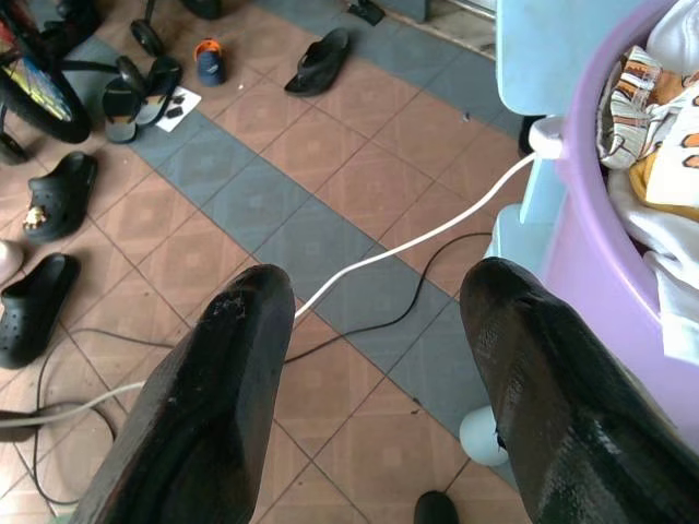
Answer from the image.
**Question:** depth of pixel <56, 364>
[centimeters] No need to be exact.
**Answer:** The z-distance from the camera to pixel <56, 364> is 95 cm.

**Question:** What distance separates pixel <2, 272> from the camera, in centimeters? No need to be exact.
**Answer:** From where the picture was taken, pixel <2, 272> is about 104 cm away.

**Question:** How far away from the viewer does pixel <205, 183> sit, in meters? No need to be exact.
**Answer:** Pixel <205, 183> lies at roughly 1.06 m from the camera.

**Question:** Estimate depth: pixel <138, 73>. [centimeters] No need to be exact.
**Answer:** In this image, the depth of pixel <138, 73> is roughly 116 cm.

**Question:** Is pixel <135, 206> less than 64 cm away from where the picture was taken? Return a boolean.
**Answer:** false

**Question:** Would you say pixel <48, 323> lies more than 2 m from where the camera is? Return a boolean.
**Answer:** false

